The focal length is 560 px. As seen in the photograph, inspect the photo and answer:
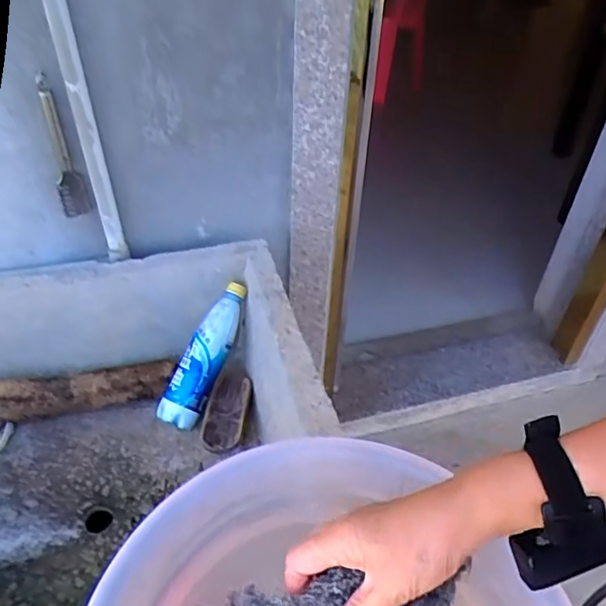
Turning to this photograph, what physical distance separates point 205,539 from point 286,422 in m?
0.24

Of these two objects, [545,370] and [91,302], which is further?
[545,370]

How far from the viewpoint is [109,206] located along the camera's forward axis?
0.82 meters

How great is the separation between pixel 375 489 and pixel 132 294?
504mm

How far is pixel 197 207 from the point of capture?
88.4 centimetres

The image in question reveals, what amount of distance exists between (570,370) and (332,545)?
4.780ft

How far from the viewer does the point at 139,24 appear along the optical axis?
0.69 meters

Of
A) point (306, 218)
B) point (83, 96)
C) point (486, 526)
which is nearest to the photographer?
point (486, 526)

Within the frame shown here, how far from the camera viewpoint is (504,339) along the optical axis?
66.30 inches

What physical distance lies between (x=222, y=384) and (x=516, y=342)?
1121 mm

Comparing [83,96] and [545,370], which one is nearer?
[83,96]

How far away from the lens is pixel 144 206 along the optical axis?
85.5 cm

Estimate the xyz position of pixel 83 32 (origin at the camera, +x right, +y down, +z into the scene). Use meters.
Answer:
(-0.262, -0.323, 0.672)

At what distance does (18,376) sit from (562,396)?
56.27 inches

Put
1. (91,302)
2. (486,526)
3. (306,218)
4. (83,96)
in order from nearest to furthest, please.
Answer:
1. (486,526)
2. (83,96)
3. (91,302)
4. (306,218)

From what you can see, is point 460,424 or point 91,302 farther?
point 460,424

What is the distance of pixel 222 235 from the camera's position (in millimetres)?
929

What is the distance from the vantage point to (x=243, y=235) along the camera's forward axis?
0.94 meters

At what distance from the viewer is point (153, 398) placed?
0.88m

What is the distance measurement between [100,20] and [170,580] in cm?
61.5

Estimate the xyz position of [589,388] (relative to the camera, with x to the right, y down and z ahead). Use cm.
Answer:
(87.1, 26.1, 169.3)

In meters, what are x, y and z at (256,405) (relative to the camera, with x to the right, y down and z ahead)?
(-0.069, 0.155, 0.847)

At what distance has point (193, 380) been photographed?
0.82 m
